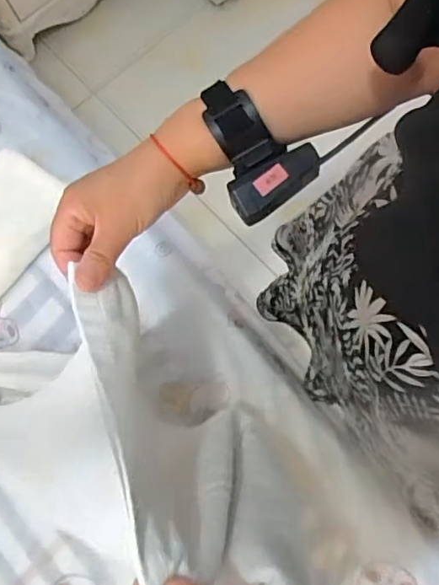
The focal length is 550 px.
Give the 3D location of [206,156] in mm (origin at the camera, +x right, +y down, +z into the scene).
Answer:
(-10, -98, 386)

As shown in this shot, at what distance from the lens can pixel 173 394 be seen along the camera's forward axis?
773mm

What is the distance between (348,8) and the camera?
344 millimetres

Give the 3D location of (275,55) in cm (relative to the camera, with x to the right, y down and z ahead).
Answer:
(3.9, -16.4, 35.9)

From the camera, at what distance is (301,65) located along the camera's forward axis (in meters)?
0.355

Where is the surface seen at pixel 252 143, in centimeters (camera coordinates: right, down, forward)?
(2.4, -10.7, 38.3)

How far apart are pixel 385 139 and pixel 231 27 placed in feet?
3.621

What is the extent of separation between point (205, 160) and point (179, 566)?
253 mm

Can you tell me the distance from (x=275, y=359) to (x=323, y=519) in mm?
207

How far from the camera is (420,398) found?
0.379 meters

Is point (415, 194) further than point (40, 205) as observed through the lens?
No

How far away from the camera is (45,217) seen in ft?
2.766

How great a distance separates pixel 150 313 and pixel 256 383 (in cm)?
17.7

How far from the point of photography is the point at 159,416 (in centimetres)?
76.1

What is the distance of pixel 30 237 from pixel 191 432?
1.219ft

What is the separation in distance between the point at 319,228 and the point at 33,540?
539 millimetres

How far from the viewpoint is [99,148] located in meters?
0.998

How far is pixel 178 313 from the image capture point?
31.89 inches

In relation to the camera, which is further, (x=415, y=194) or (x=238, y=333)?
(x=238, y=333)

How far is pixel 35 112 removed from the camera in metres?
0.926

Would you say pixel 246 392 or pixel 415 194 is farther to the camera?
pixel 246 392
